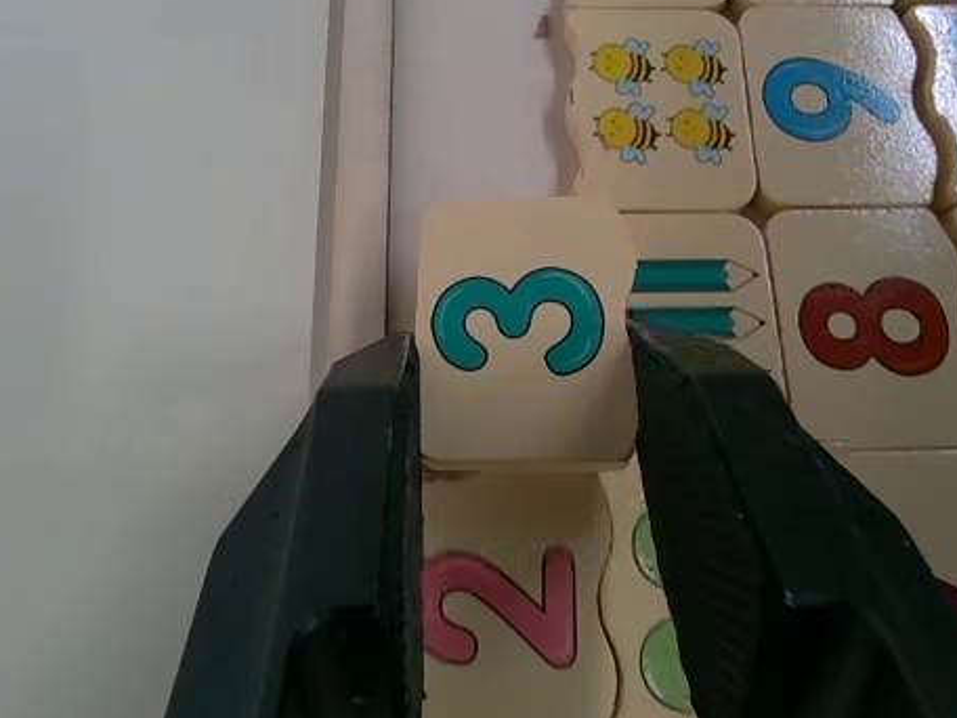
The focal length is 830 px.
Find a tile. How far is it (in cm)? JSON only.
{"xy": [840, 137], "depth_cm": 12.8}
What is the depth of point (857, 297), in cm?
12.0
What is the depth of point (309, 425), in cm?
7.8
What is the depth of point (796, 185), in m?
0.125
